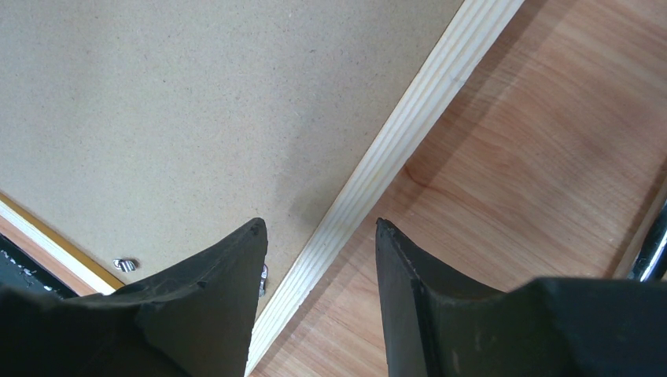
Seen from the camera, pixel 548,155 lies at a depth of 12.6 centimeters.
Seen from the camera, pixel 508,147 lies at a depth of 13.0 centimeters.
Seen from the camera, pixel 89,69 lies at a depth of 18.0 centimeters.
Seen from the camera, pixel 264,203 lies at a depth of 17.3 centimeters.
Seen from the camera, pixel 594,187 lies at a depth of 12.4 centimeters.
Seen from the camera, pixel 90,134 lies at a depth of 19.6 centimeters.
